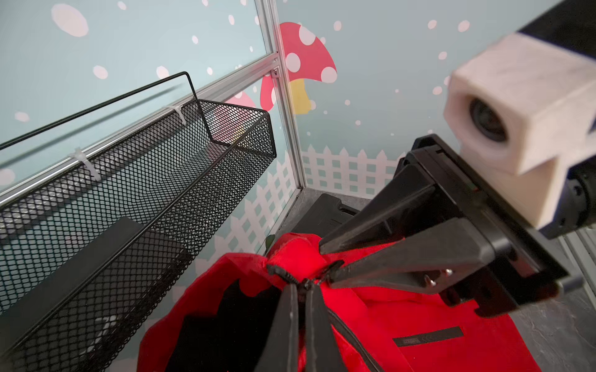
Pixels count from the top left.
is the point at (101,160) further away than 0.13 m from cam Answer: yes
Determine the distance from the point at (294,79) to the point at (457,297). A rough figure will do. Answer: 0.62 m
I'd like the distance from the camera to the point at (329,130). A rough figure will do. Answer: 0.68 m
